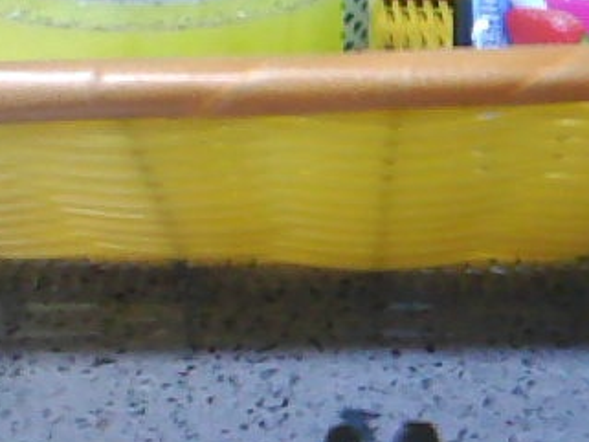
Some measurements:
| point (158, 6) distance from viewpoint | 0.189 meters |
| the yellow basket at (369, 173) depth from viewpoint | 0.158 meters |
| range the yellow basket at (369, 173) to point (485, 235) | 0.036 meters |
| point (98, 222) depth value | 0.180 meters |
